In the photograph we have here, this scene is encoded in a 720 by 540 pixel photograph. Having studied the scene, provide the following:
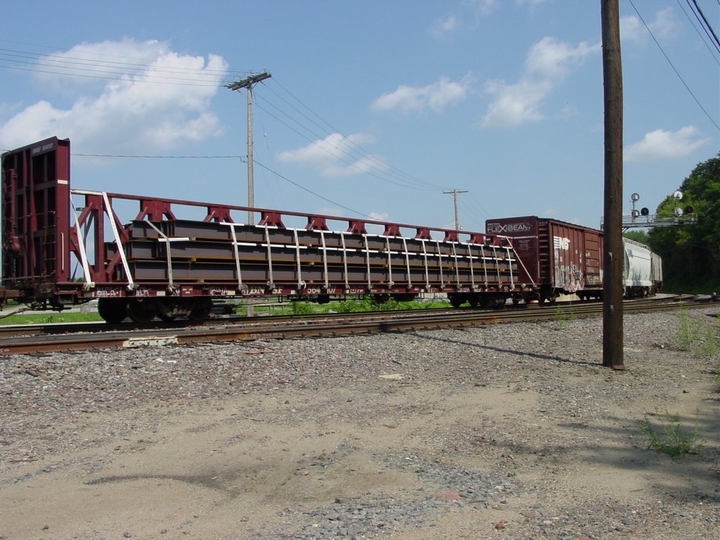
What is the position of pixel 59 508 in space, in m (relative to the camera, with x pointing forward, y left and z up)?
(3.98, 1.95, -1.54)

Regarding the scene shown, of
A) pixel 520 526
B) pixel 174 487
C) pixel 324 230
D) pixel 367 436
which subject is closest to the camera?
pixel 520 526

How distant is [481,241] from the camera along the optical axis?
24.5 metres

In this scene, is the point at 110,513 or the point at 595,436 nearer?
the point at 110,513

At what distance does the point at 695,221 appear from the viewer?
5922cm

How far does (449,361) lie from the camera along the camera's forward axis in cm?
955

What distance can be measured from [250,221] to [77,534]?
14505 millimetres

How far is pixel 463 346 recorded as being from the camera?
11.0 m

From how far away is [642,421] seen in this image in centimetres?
621

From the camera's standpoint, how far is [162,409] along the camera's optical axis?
21.1 feet

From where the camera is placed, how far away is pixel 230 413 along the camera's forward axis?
6.35 metres

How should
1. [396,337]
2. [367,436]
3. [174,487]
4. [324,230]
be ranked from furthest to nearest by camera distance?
[324,230] → [396,337] → [367,436] → [174,487]

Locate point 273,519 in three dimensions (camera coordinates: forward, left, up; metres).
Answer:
(3.82, 0.54, -1.55)

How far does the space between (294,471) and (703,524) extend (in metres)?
2.75

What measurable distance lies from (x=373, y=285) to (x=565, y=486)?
46.0 feet

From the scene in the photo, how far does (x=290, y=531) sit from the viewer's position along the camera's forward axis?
361cm

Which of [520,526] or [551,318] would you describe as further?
[551,318]

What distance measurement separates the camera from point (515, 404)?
6863mm

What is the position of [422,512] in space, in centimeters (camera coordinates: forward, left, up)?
(389, -39, -154)

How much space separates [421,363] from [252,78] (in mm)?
26599

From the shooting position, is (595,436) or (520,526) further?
(595,436)

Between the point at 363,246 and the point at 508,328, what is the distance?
18.8ft

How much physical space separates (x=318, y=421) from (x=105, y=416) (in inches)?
84.2
